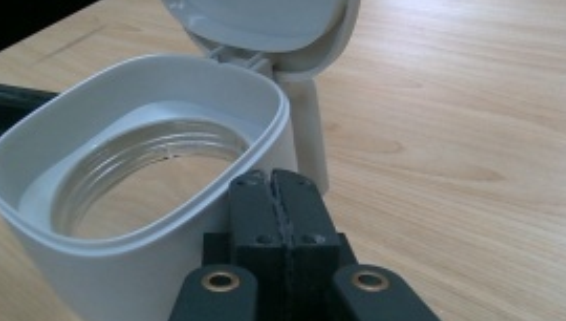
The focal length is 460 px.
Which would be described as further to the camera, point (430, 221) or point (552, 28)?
point (552, 28)

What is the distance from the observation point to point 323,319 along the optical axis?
0.076 meters

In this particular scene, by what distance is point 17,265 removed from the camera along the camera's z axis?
224mm

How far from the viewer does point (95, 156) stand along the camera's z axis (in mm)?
151

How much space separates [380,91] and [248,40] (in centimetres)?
16.7

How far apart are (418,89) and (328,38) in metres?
0.175

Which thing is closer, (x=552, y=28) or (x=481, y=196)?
(x=481, y=196)

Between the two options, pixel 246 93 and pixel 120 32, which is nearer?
pixel 246 93

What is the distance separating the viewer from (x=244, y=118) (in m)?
0.155

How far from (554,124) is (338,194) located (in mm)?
124

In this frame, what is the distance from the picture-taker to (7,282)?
8.52 inches

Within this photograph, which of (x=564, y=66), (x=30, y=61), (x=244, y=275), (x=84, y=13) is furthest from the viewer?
(x=84, y=13)

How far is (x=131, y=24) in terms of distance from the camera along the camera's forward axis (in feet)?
1.503

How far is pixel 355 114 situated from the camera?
291 millimetres

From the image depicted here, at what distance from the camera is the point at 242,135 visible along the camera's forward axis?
0.494ft

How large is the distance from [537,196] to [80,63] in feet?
1.201

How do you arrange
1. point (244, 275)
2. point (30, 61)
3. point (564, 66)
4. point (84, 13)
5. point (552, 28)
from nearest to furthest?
1. point (244, 275)
2. point (564, 66)
3. point (552, 28)
4. point (30, 61)
5. point (84, 13)

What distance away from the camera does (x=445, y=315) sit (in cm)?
18.2

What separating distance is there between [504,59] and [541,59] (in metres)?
0.021

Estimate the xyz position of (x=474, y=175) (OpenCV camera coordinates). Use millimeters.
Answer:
(95, 8, 239)

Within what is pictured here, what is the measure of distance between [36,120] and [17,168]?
0.016 m

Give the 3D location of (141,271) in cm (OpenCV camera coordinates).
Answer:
(-2.8, 2.2, 8.7)

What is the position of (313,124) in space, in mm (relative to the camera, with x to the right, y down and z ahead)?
(11, -14, 184)
